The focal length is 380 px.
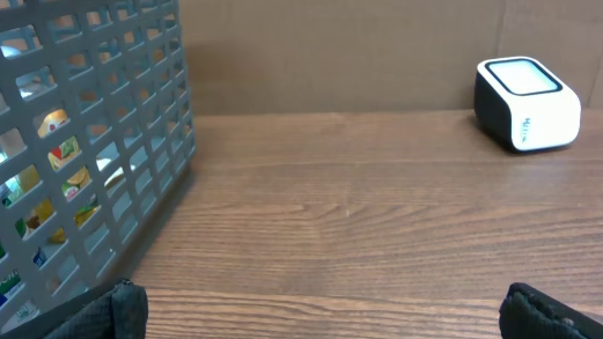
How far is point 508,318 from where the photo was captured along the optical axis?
9.1 centimetres

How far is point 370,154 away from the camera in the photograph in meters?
0.489

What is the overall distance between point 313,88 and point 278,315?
0.413 meters

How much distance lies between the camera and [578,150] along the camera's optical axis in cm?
44.3

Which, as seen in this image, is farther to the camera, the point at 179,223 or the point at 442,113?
the point at 442,113

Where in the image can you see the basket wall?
(123, 109)

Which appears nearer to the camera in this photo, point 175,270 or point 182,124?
point 175,270

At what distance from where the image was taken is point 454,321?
0.888 ft

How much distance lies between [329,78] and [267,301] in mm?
401

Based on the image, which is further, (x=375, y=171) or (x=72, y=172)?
(x=375, y=171)

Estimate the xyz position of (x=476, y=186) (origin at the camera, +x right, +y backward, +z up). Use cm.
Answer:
(19.2, -40.5, -1.9)

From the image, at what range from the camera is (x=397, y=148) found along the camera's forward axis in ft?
1.620

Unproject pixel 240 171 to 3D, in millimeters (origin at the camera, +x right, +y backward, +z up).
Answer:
(-78, -486, -3)

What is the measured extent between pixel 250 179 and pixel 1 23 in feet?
0.989

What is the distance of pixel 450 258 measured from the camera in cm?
32.2

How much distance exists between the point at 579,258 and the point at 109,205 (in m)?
0.381

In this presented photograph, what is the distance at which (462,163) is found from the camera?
0.446 meters

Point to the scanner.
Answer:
(527,104)

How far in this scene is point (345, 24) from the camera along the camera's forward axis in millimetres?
559
